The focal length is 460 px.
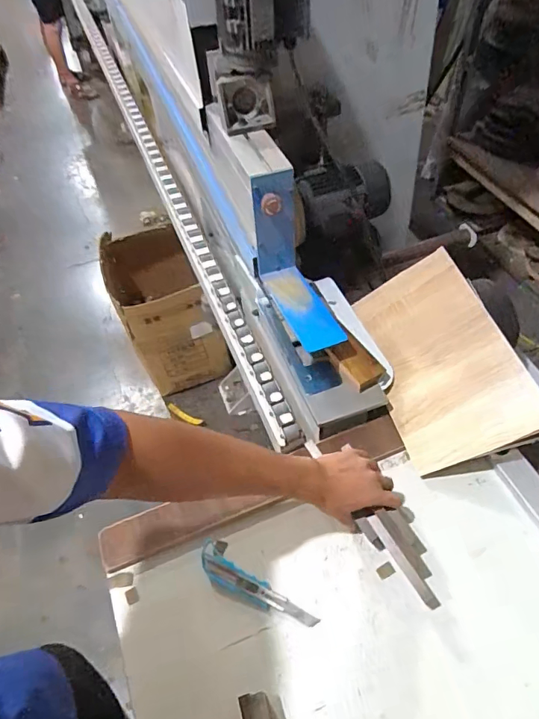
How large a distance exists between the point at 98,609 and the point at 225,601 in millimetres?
1037

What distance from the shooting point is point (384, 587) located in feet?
2.171

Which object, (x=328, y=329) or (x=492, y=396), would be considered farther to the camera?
(x=328, y=329)

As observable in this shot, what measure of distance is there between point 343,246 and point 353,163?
0.191 meters

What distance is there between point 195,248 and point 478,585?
2.977 feet

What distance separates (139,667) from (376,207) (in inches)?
37.91

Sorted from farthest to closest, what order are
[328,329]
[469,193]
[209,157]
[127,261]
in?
[469,193]
[127,261]
[209,157]
[328,329]

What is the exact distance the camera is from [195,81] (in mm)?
1257

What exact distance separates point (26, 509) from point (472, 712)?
60.8 centimetres

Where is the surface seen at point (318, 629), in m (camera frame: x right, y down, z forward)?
(0.070, 0.387, 0.633)

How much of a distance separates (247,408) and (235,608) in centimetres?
120.0

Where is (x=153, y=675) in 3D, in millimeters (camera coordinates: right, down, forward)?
(-163, 446, 630)

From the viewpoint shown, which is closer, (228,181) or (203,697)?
(203,697)

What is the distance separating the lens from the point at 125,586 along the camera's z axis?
696mm

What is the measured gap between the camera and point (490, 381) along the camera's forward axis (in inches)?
29.20

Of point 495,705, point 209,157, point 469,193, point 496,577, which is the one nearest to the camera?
point 495,705

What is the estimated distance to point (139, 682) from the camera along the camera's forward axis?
62.6 cm

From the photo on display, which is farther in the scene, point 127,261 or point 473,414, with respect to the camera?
point 127,261

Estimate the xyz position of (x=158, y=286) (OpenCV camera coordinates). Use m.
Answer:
(-0.472, -0.308, 2.002)

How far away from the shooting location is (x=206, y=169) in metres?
1.462

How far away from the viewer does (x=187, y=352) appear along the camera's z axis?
177.7cm

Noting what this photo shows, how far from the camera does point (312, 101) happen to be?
92.1 cm

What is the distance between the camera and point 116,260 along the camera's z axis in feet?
6.327
